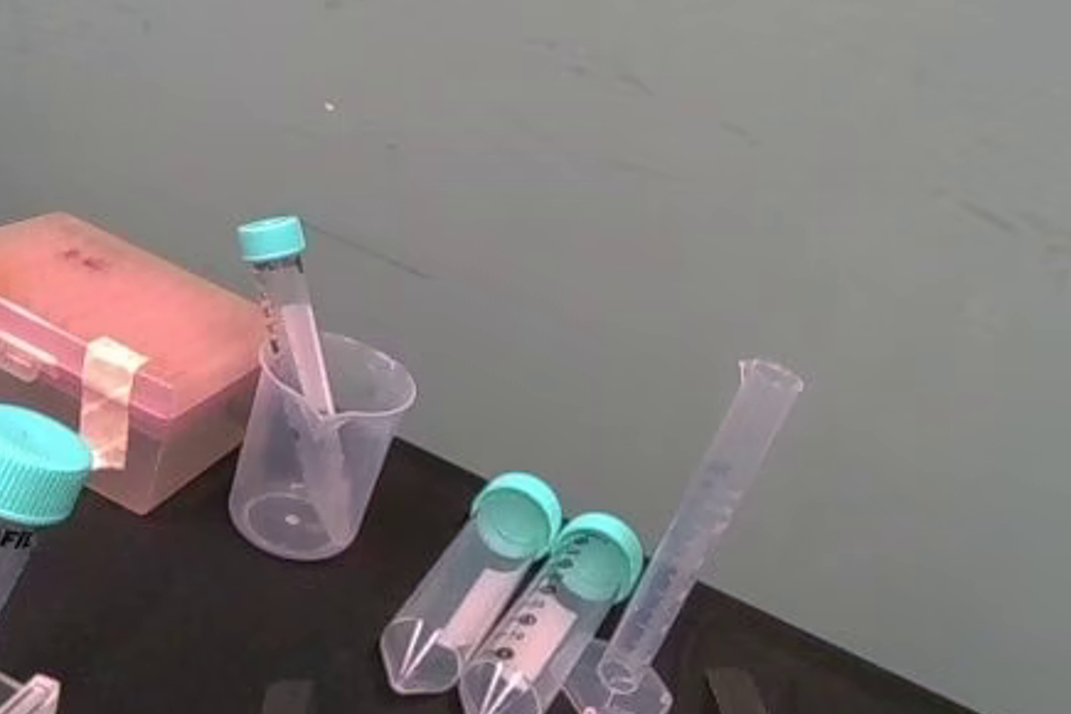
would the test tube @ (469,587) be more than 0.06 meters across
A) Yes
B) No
B) No
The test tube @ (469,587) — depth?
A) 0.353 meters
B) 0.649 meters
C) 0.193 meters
A) 0.353 meters
